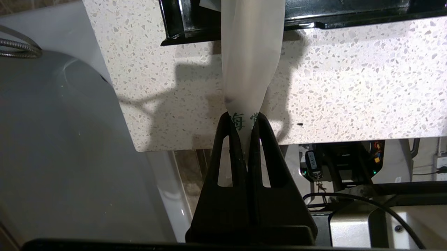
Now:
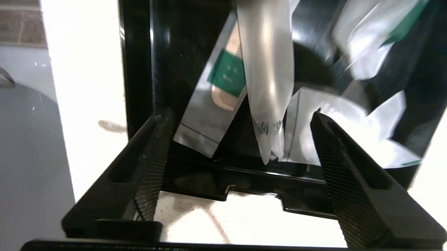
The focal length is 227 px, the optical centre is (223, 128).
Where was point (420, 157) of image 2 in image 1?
out of view
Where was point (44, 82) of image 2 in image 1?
[65, 41]
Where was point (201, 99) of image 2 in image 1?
out of view
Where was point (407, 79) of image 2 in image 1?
out of view
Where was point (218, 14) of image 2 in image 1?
out of view
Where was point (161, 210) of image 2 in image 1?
[200, 98]
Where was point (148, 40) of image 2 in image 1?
out of view
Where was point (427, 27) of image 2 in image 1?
out of view
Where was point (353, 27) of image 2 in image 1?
out of view
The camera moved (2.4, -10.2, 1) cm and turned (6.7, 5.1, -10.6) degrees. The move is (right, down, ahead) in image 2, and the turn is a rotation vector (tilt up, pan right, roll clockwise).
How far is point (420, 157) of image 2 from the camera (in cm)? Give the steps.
In image 1: out of view, so can't triangulate
Depth by eye: about 14.4 cm
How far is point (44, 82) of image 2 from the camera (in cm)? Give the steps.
In image 1: (65, 41)
Lens distortion: small
Corrected for the turn = (65, 41) rotated by (-6.7, -5.1, 10.6) degrees = (59, 36)
Disparity in y = 36 - 82 = -46 px
Pixels from centre = 36 - 128 = -92 px
Depth = (focal length * move down - pixels from centre * move ahead) / disparity = (227 * (-10.2) - (-92) * 1) / (-46) = (-2315.4 - (-92)) / (-46) = -2223.4 / (-46) = 48.3 cm
